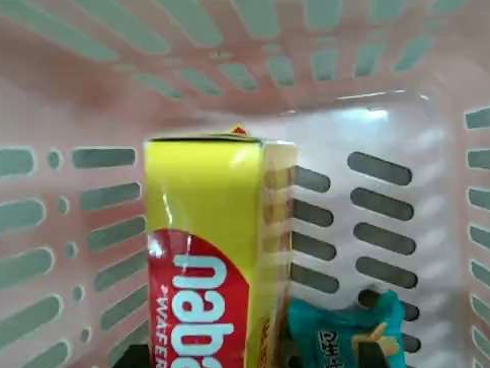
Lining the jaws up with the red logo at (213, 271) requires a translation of 1.1 centimeters left and 4.1 centimeters up.
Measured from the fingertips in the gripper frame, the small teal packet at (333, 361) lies 3.3 centimeters right, 1.6 centimeters down and 2.1 centimeters forward.
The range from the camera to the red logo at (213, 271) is 11.8 centimeters.
